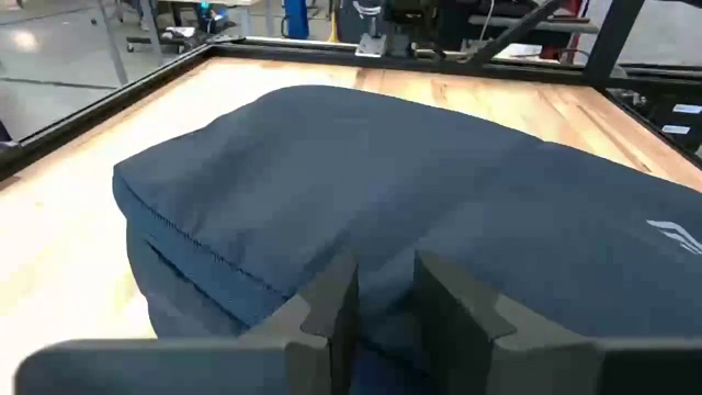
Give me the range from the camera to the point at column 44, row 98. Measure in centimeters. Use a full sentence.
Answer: The point at column 44, row 98 appears at a camera distance of 262.9cm.
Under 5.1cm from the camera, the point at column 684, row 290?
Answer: No.
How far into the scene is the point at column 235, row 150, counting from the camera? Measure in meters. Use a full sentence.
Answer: The distance from the camera to the point at column 235, row 150 is 0.158m.
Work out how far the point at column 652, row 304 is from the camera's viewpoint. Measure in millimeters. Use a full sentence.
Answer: The estimated depth of the point at column 652, row 304 from the camera is 103mm.
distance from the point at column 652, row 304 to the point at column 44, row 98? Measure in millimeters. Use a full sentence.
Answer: The actual distance between the point at column 652, row 304 and the point at column 44, row 98 is close to 3578mm.
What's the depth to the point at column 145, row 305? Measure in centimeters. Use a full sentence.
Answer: Along the camera's viewing axis, the point at column 145, row 305 is 22.8cm out.
